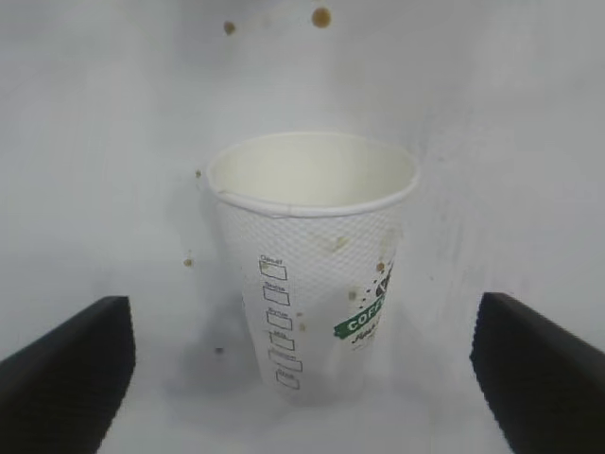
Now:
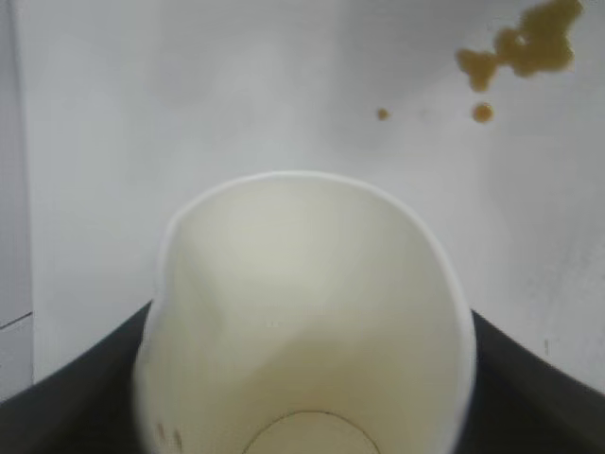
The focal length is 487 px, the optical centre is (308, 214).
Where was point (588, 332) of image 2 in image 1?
[440, 213]
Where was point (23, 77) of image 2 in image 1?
out of view
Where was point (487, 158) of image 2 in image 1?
[332, 61]
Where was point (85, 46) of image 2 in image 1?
out of view
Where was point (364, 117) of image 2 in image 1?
[211, 33]
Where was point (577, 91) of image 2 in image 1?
out of view
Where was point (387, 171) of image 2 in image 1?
[243, 87]
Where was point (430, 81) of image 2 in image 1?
out of view
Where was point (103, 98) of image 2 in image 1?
out of view
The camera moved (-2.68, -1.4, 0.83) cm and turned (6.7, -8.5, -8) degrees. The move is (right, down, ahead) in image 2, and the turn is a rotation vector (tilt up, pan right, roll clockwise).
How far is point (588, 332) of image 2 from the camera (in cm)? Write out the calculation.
Match in image 1: (440, 213)
Lens distortion: small
Without the rotation = (440, 213) rotated by (-6.7, 8.5, 8) degrees = (518, 297)
Shift in x = 518 - 588 = -70 px
Pixels from centre = 518 - 308 = 210 px
Depth = (focal length * move right - pixels from centre * move ahead) / shift = (487 * (-2.68) - 210 * 0.83) / (-70) = (-1305.16 - 174.3) / (-70) = -1479.46 / (-70) = 21.1 cm
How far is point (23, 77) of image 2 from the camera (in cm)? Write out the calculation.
Match in image 1: out of view, so can't triangulate
Depth by eye: about 31.1 cm
